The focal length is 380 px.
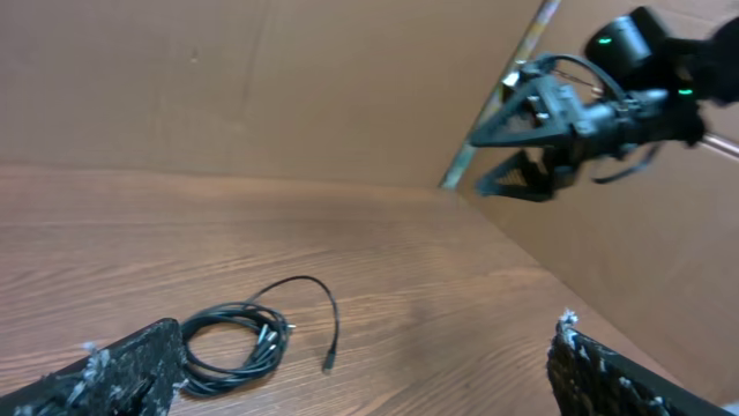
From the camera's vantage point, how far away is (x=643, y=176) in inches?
32.84

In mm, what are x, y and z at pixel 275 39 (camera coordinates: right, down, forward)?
(-175, -311, 689)

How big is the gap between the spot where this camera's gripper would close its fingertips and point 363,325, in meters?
0.504

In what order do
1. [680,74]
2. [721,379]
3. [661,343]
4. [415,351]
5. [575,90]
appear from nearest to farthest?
1. [680,74]
2. [415,351]
3. [721,379]
4. [661,343]
5. [575,90]

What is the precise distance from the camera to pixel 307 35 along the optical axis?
714 mm

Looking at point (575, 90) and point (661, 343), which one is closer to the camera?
point (661, 343)

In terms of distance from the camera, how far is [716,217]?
740mm

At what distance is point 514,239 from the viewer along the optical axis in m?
1.083

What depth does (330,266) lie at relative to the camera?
669 mm

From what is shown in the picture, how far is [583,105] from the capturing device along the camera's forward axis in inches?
14.23

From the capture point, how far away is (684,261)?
0.779 meters

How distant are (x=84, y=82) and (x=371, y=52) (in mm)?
519

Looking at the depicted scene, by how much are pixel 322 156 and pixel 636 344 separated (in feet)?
2.768

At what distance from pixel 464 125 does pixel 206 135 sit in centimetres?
71.2

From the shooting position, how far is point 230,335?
473 mm

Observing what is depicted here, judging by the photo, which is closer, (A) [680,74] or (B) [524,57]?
(A) [680,74]

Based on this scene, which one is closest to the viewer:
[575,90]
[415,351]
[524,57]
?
[415,351]

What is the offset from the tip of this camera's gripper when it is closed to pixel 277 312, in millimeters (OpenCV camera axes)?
(-127, 110, 422)

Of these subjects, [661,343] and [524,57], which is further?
[524,57]

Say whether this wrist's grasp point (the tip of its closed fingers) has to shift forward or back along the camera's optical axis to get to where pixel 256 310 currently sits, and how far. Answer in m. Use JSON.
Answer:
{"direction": "forward", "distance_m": 0.405}

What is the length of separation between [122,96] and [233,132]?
19.4 cm

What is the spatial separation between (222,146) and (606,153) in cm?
66.4

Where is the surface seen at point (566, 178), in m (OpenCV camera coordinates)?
(0.202, -0.031, 0.385)

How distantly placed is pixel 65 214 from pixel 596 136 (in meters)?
0.684

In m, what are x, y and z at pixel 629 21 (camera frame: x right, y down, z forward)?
(0.261, -0.188, 0.374)

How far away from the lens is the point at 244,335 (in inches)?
18.92

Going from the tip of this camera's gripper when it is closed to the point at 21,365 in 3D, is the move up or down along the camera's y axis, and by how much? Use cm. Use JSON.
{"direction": "down", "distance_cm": 11.8}
